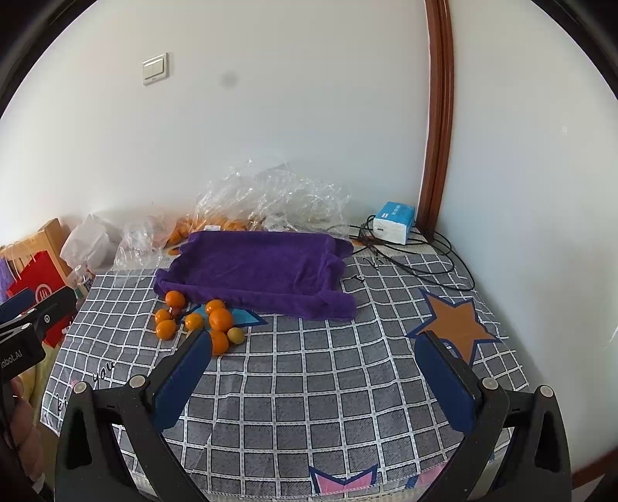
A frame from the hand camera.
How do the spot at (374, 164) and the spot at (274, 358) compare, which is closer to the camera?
The spot at (274, 358).
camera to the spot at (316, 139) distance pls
~0.580m.
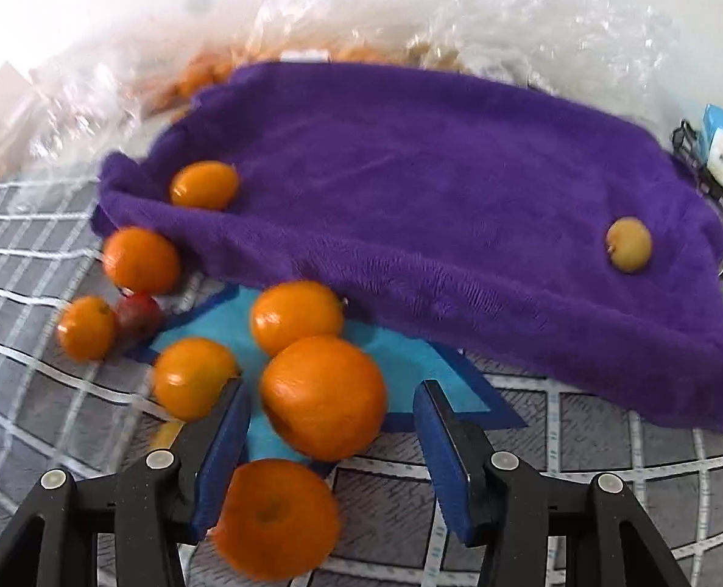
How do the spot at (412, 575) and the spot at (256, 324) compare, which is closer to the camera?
The spot at (412, 575).
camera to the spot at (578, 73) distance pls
~0.277m.
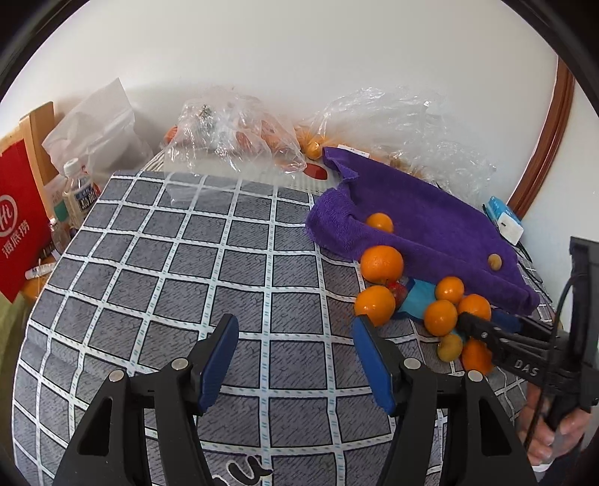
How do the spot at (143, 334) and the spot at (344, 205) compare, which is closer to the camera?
The spot at (143, 334).
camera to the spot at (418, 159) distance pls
~0.381m.
